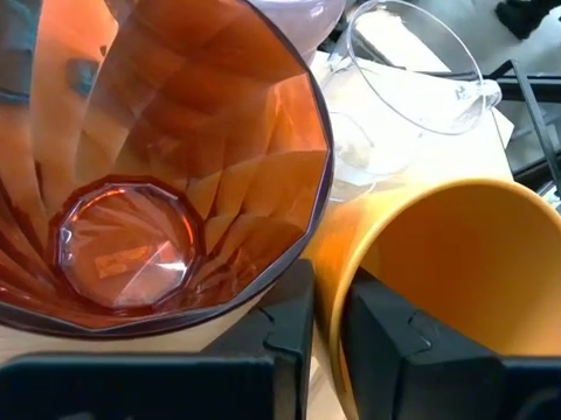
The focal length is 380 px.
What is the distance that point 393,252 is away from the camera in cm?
13.5

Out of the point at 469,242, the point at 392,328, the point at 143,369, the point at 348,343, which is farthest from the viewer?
the point at 469,242

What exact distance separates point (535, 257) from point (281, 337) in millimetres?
80

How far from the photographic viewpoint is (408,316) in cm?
6.9

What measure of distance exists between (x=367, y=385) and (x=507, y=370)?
0.148 feet

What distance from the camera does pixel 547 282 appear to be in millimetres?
99

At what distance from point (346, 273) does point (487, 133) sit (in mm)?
267

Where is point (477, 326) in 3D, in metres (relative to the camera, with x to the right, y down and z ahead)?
(0.063, 0.037, 0.117)

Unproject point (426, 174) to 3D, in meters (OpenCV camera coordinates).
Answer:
(0.100, -0.024, 0.255)

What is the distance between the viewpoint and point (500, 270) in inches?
4.36

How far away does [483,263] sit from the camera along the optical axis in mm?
115

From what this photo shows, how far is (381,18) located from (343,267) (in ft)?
1.300

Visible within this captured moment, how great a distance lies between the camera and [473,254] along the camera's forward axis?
116 millimetres

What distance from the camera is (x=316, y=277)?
3.66 inches

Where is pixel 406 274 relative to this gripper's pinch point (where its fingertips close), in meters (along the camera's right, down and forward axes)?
(0.031, 0.004, 0.026)

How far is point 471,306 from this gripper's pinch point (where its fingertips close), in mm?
50

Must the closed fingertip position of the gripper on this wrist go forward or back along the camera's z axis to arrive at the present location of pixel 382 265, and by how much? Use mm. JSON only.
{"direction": "forward", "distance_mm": 29}

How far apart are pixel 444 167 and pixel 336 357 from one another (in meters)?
0.217

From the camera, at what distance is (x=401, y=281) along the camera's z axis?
0.449 ft

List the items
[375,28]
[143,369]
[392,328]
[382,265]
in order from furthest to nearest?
[375,28] → [382,265] → [392,328] → [143,369]

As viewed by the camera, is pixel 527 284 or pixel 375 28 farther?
pixel 375 28

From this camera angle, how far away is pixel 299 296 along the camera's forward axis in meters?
0.079

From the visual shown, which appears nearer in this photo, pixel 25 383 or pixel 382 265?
pixel 25 383

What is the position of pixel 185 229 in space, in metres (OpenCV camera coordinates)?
(-0.043, 0.009, 0.175)

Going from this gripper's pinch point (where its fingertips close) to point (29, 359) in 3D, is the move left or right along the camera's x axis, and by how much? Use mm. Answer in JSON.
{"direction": "left", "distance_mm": 37}
